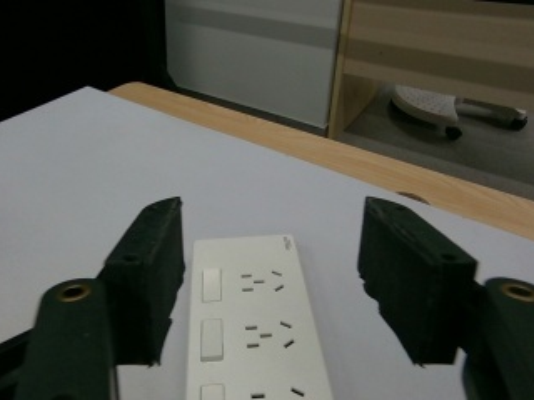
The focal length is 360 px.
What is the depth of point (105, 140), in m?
0.490
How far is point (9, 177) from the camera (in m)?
0.430
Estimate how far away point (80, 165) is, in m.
0.444
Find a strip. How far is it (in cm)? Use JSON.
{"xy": [252, 332], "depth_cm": 24.0}
